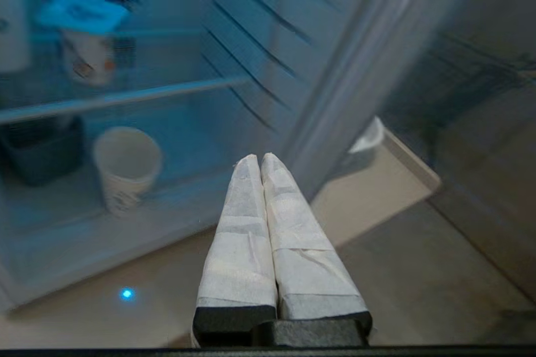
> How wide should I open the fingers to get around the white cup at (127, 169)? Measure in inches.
About 2.7 inches.
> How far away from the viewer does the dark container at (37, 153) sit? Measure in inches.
About 14.4 inches.
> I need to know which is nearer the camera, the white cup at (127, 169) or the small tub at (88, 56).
The small tub.
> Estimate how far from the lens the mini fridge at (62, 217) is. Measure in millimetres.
About 394 millimetres.
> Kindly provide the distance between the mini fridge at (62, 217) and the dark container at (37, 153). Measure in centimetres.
About 8.2 centimetres.
